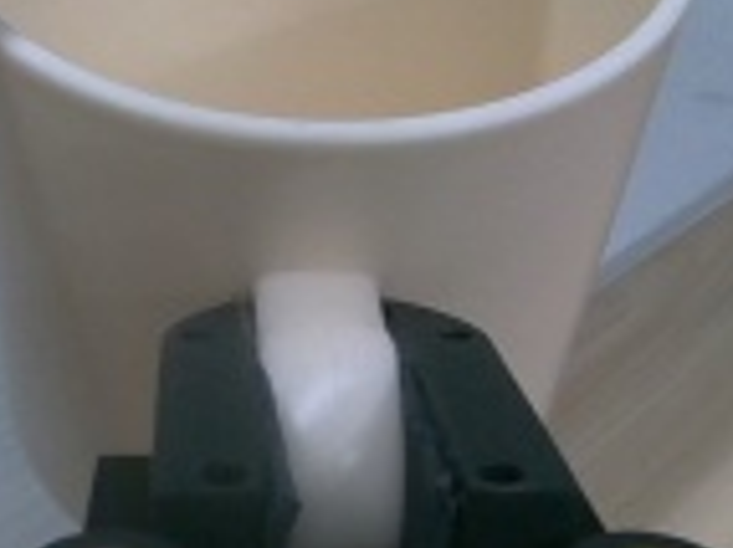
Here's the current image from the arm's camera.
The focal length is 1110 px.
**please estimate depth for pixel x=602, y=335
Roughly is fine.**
0.29 meters

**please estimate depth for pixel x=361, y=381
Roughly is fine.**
0.09 meters

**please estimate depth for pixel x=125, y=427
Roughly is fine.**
0.15 meters

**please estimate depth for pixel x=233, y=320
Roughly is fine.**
0.10 meters

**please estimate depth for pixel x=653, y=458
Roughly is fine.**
0.26 meters

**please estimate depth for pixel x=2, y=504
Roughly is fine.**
0.21 meters

